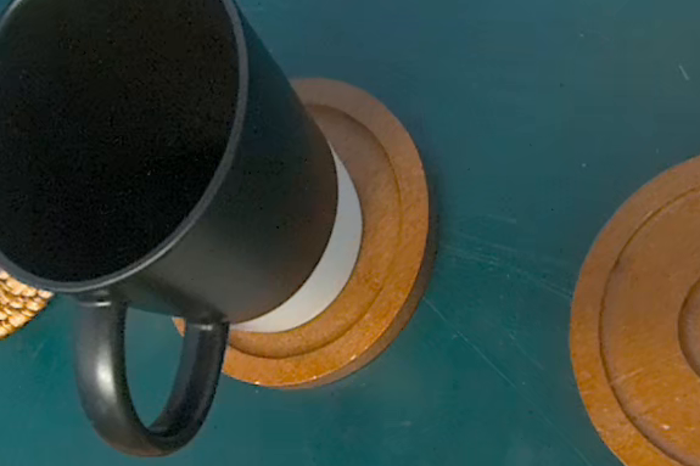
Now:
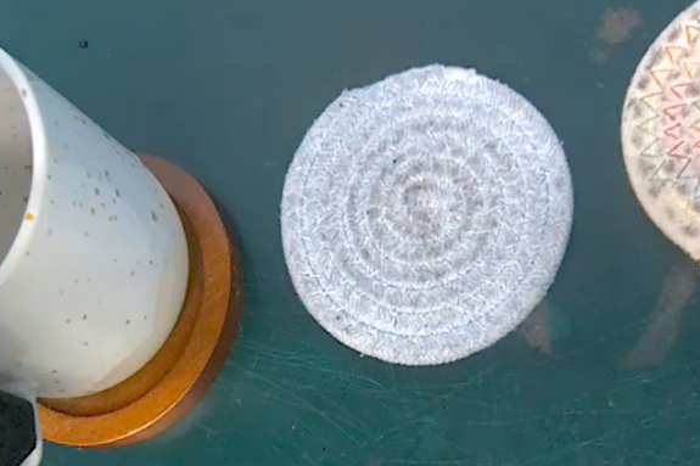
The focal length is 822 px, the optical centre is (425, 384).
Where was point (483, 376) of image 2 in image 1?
out of view
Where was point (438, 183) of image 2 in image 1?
out of view
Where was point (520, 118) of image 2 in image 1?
out of view
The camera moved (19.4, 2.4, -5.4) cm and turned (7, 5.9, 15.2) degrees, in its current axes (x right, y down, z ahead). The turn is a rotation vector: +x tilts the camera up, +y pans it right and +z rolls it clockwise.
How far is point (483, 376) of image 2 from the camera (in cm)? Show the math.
Match in image 1: out of view, so can't triangulate
Estimated depth ≈ 28.3 cm
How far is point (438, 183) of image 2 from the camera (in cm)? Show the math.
Match in image 1: out of view, so can't triangulate
Estimated depth ≈ 29.5 cm
